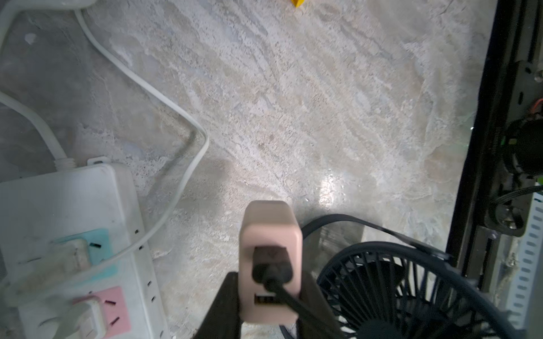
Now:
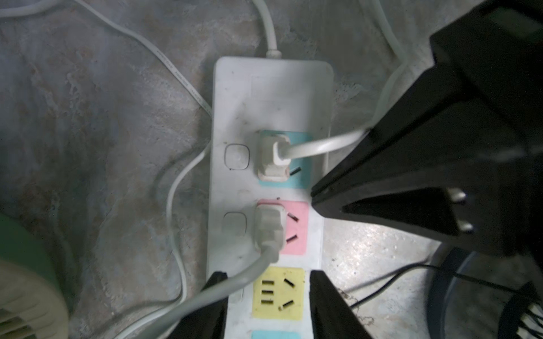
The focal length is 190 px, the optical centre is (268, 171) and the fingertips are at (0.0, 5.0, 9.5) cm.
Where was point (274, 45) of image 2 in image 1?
[60, 154]
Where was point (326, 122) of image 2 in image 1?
[116, 214]
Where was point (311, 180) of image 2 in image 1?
[118, 267]
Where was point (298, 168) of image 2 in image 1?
[103, 259]
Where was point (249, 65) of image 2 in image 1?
[23, 187]
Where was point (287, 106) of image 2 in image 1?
[74, 212]
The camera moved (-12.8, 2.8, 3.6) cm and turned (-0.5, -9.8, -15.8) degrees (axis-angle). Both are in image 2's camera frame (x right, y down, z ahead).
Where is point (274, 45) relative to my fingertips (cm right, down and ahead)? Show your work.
In image 1: (60, 154)
Lens distortion: small
With the camera's turn undone = (60, 154) rotated by (0.5, 9.8, 15.8) degrees = (130, 111)
Shift in x = 130 - 274 = -144 px
Pixels from centre = 130 - 268 = -138 px
Depth = (focal length * move right - pixels from centre * move ahead) / shift = (190 * (-12.8) - (-138) * 3.6) / (-144) = (-2432 - (-496.8)) / (-144) = -1935.2 / (-144) = 13.4 cm
Right of the camera: about 0.4 cm
Down from the camera: about -8.3 cm
From the fingertips = (right, down, depth) - fingertips = (0.4, -8.3, 13.4) - (0.0, 5.0, 9.5) = (0.4, -13.3, 3.9) cm
Is that point where the fingertips would close? no
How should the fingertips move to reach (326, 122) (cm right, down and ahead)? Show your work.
In image 1: (116, 214)
Lens distortion: small
With the camera's turn undone = (116, 214) rotated by (0.5, 9.8, 15.8) degrees = (158, 174)
Shift in x = 158 - 326 = -168 px
Pixels from centre = 158 - 268 = -110 px
Depth = (focal length * move right - pixels from centre * move ahead) / shift = (190 * (-12.8) - (-110) * 3.6) / (-168) = (-2432 - (-396)) / (-168) = -2036 / (-168) = 12.1 cm
Right of the camera: about 3.7 cm
Down from the camera: about -2.9 cm
From the fingertips = (right, down, depth) - fingertips = (3.7, -2.9, 12.1) - (0.0, 5.0, 9.5) = (3.7, -7.9, 2.6) cm
Is that point where the fingertips would close? no
